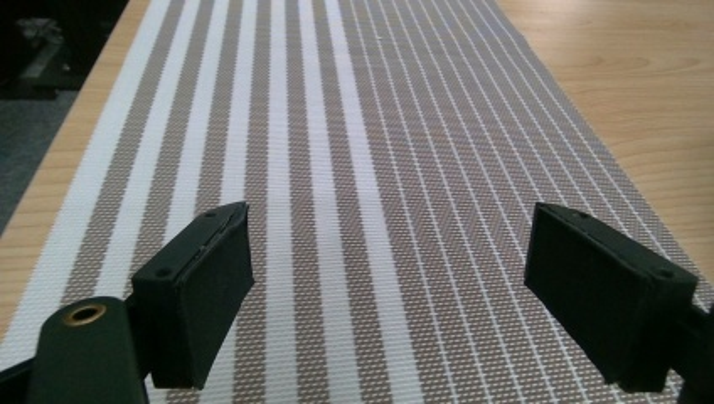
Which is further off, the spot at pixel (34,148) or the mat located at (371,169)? the spot at pixel (34,148)
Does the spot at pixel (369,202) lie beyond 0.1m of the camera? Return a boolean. true
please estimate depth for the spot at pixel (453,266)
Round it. 0.17m
